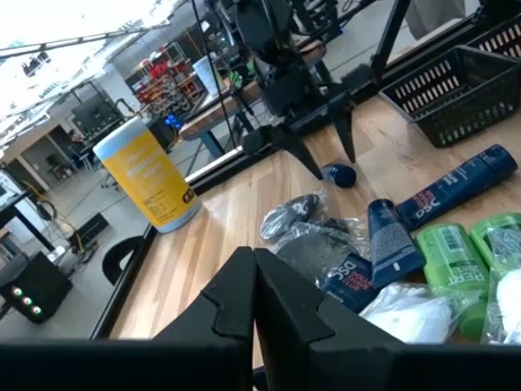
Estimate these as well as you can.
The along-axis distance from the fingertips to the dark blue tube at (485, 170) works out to 219 millimeters.
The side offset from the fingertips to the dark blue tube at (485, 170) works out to 222 millimeters right.
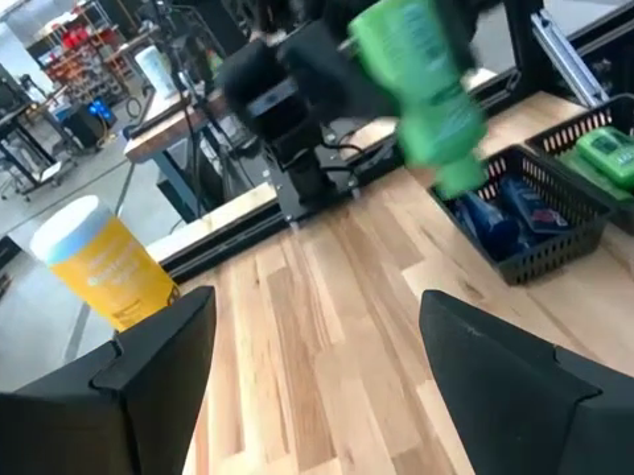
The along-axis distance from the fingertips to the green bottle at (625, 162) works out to 302 millimeters.
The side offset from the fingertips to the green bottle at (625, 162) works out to 311 millimeters right.
